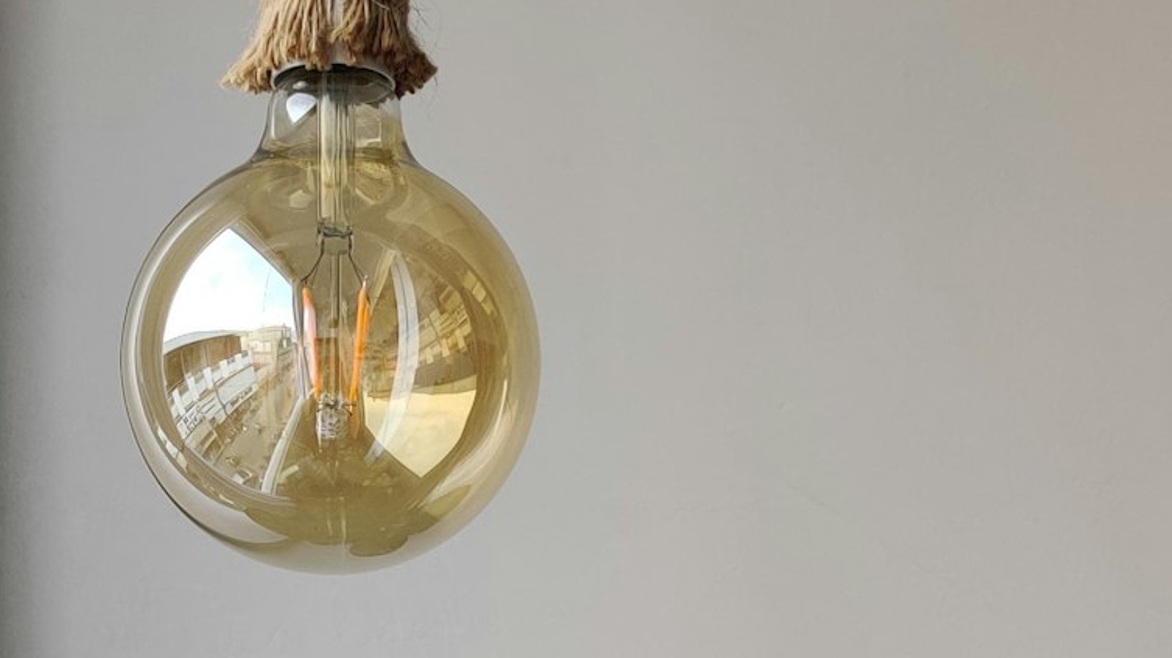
The glass bulb globe is how far from the camera, in cm? Tell me briefly.
=> It's roughly 88 centimetres from the lens.
Jaw opening for the glass bulb globe, in cm? Tell me briefly.
=> 12 centimetres or so.
